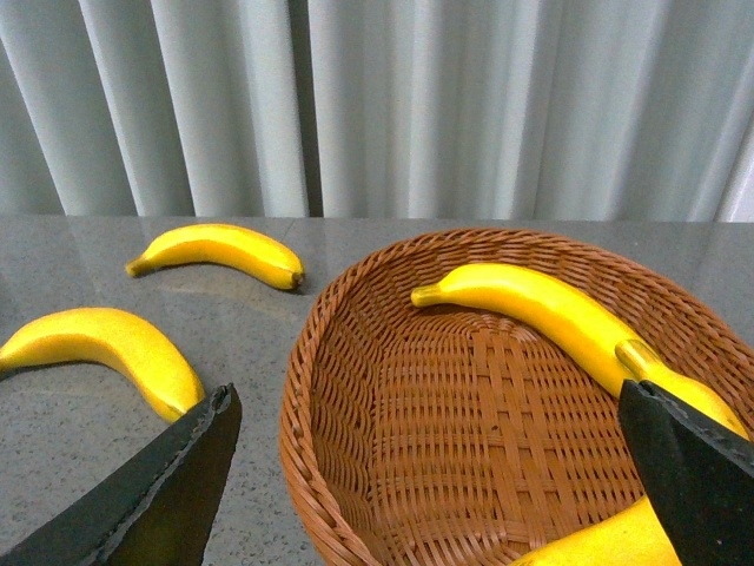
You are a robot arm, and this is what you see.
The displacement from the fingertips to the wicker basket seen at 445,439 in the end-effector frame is 3.2cm to the right, 14.5cm down and 11.9cm forward.
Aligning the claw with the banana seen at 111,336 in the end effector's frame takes 19.6cm to the left and 12.3cm down.
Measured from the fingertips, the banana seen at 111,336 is 29.9cm away.
